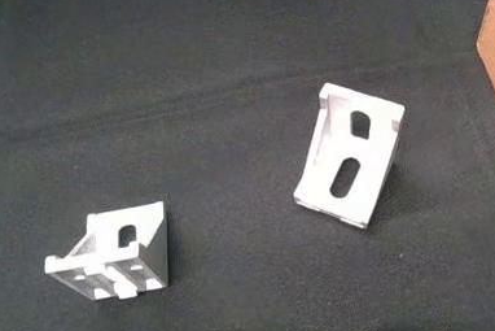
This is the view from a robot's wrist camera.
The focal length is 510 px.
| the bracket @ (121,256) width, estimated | 5 cm |
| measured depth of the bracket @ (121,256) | 19 cm |
